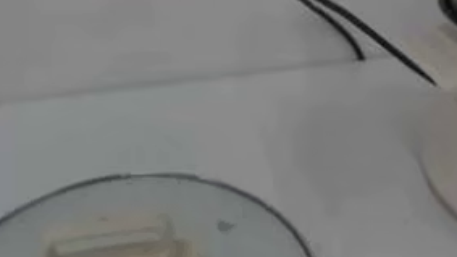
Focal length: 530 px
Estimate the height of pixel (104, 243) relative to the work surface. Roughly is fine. 53mm
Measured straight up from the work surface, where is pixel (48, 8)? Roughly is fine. 103mm
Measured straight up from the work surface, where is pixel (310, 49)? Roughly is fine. 22mm
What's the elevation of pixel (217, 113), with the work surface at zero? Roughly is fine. 0mm
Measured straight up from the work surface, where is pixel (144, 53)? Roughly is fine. 41mm
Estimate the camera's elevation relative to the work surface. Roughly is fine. 281mm
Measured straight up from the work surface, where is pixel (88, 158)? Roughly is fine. 0mm
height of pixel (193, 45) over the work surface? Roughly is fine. 44mm
